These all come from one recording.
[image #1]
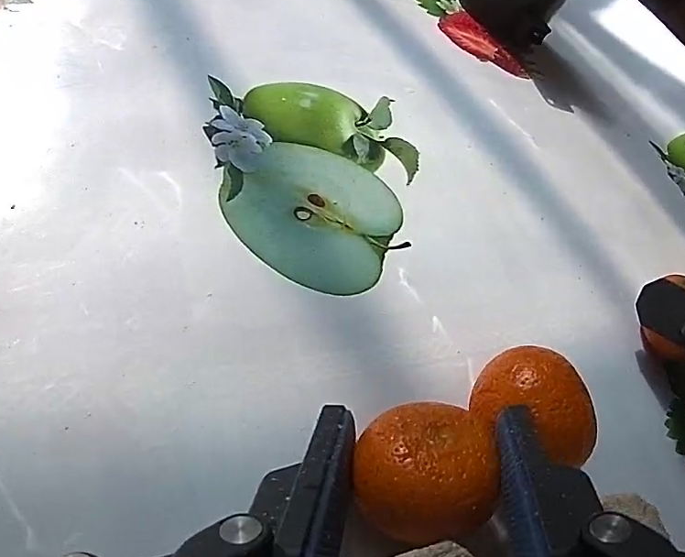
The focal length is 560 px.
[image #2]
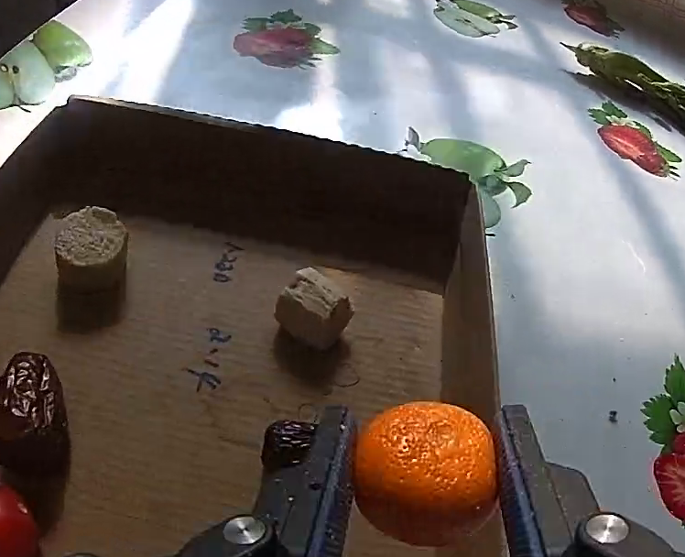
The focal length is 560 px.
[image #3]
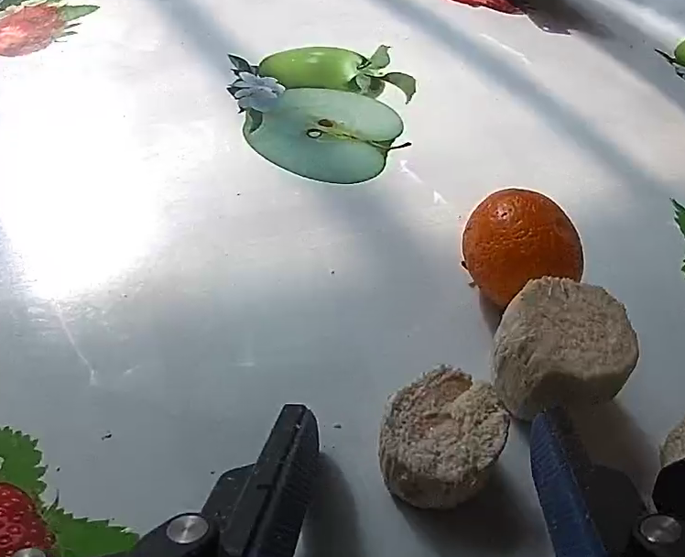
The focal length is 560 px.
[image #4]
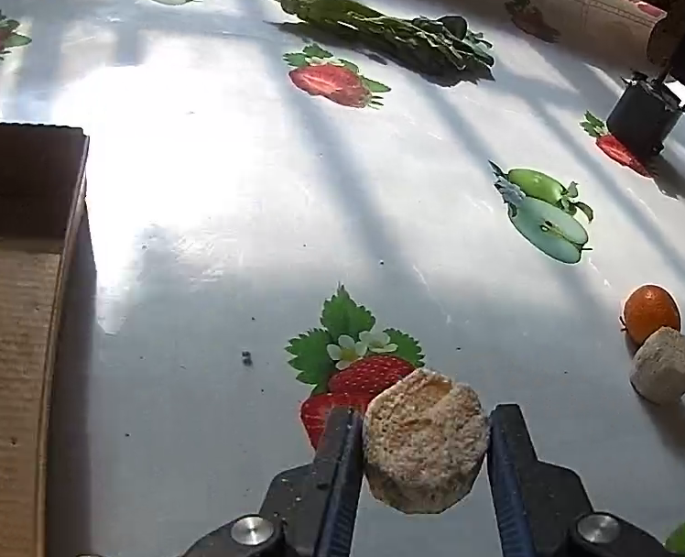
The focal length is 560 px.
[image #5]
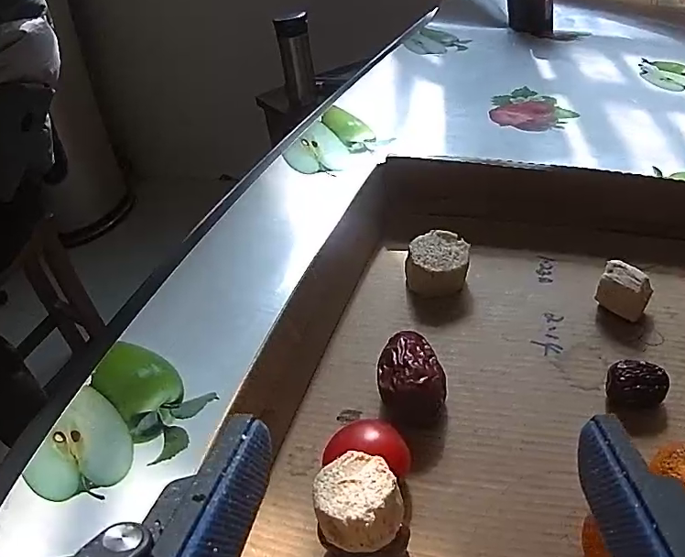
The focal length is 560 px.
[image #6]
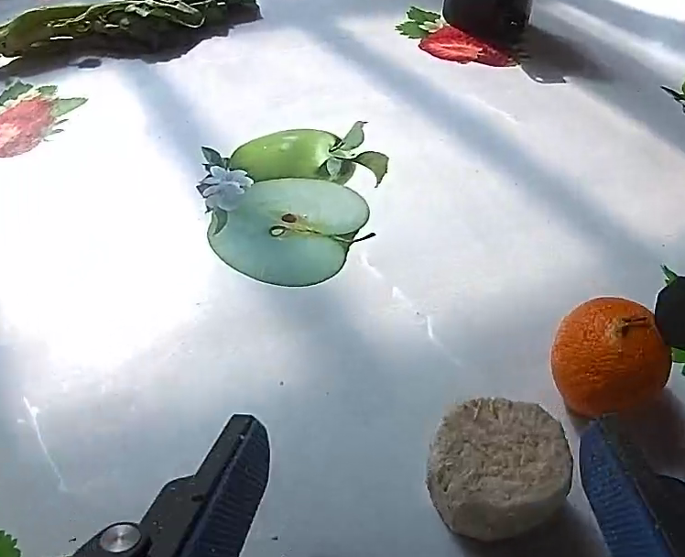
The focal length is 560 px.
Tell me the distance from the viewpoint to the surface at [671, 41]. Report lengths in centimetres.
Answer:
About 31 centimetres from the camera.
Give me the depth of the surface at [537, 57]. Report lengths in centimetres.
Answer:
Around 31 centimetres.
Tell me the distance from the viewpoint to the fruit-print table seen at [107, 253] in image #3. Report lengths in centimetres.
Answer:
It's about 16 centimetres away.
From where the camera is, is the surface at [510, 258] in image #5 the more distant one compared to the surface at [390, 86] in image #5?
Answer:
No.
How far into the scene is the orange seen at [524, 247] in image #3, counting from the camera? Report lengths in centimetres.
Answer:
Roughly 14 centimetres.
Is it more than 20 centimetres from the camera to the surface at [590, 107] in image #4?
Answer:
Yes.
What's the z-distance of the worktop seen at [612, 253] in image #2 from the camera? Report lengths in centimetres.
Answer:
The depth is 28 centimetres.
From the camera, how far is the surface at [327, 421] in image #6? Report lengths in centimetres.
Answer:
About 15 centimetres from the camera.
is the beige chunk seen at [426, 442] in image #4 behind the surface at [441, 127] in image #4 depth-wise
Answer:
No.
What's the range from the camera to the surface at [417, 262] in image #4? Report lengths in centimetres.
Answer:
28 centimetres or so.
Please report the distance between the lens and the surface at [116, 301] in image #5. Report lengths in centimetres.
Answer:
Close to 155 centimetres.
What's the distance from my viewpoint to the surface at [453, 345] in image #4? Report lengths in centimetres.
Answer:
25 centimetres from the camera.
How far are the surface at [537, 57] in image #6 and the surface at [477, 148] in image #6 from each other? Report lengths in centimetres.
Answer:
approx 12 centimetres
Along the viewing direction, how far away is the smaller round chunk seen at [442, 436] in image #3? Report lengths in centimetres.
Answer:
I'd estimate 11 centimetres.
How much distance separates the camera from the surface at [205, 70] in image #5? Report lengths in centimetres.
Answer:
Estimated at 167 centimetres.
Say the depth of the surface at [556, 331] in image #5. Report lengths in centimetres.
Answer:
Roughly 25 centimetres from the viewpoint.
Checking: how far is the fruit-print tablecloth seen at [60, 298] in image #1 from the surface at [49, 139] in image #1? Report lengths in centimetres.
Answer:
Just about 5 centimetres.
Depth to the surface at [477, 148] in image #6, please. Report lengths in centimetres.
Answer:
Depth: 24 centimetres.
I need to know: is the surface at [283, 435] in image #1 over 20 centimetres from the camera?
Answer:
No.
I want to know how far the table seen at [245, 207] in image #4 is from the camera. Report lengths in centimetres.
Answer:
Roughly 27 centimetres from the viewpoint.
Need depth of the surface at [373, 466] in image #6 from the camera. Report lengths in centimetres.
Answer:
Around 14 centimetres.
